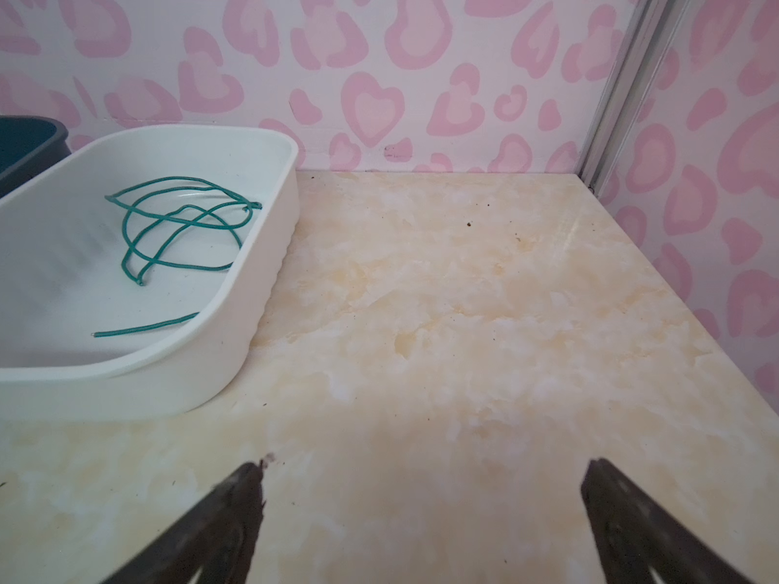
<question>Is the white tray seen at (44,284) within a radius of 50 centimeters around the gripper fingertips? Answer yes or no.</question>
<answer>Yes.</answer>
